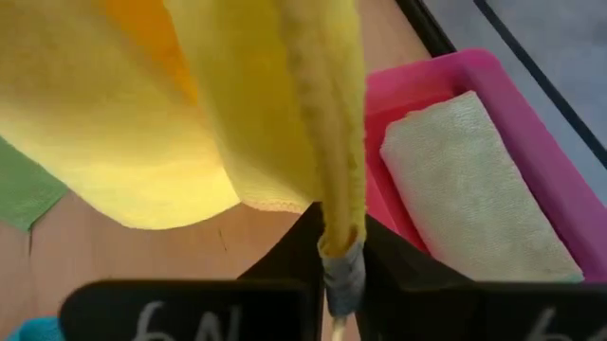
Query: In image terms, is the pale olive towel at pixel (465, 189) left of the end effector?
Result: no
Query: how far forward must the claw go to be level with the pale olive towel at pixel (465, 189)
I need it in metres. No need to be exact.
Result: 0.18
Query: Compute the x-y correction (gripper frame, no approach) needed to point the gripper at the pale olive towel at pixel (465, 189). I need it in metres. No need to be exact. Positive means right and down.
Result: [0.15, 0.07]
